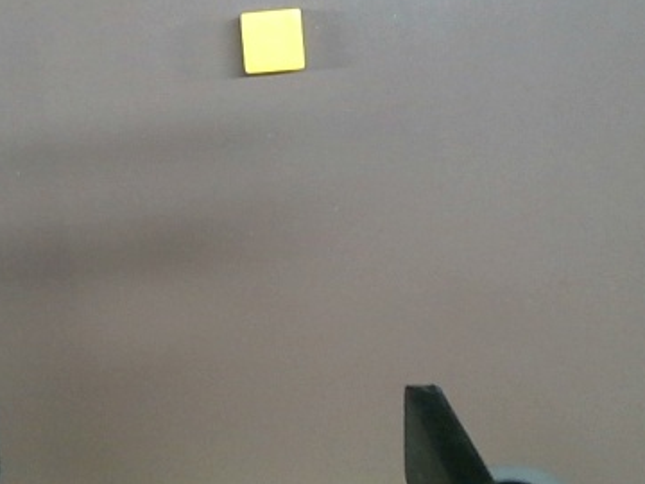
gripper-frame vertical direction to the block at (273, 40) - Up.
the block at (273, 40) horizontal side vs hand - Right.
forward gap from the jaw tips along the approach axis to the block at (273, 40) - 43.2 centimeters.
